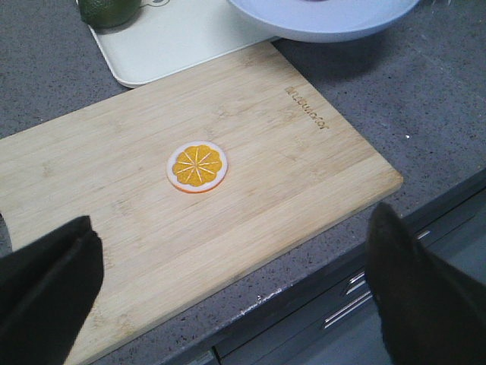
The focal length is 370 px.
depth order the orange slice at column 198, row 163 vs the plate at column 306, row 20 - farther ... The plate.
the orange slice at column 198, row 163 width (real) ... 5.7cm.
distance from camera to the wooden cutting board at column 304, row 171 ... 34.6cm.
